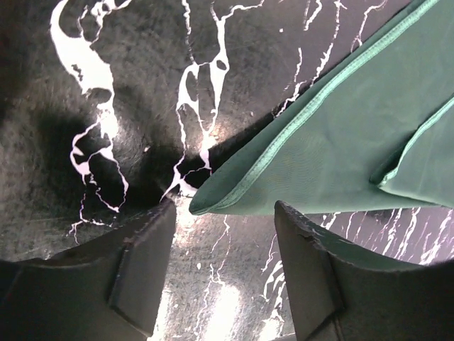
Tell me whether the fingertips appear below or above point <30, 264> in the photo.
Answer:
The fingertips appear above point <30, 264> in the photo.
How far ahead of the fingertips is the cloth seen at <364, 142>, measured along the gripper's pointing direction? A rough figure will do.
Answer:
Looks like 9 cm.
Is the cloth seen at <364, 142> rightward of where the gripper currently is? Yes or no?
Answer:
Yes.
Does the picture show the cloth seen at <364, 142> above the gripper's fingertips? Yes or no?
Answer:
Yes.
